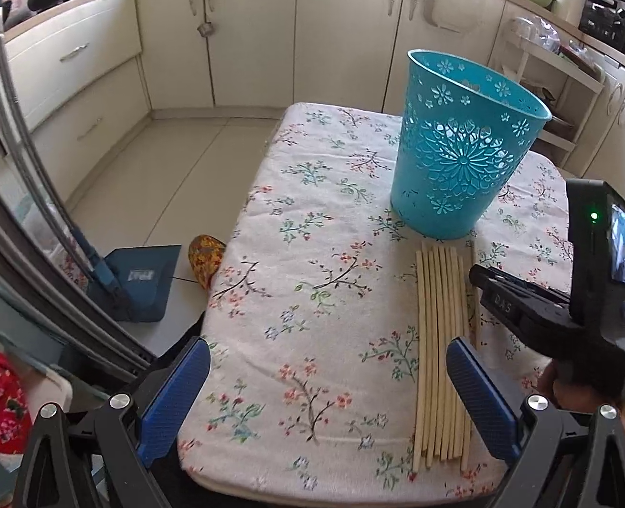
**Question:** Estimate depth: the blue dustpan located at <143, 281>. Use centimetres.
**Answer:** about 69.7 cm

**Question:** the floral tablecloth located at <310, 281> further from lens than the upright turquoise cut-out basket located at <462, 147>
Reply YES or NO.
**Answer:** YES

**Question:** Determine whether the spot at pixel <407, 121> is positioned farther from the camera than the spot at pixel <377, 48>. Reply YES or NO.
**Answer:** NO

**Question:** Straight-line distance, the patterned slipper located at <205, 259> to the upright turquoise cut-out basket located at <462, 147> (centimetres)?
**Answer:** about 64.0 cm

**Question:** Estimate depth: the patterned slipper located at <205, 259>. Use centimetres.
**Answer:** about 69.7 cm

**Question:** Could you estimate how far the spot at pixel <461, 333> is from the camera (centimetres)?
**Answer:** about 21.3 cm

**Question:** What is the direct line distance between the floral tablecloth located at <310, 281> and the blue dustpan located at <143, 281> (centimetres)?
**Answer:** about 64.6 cm

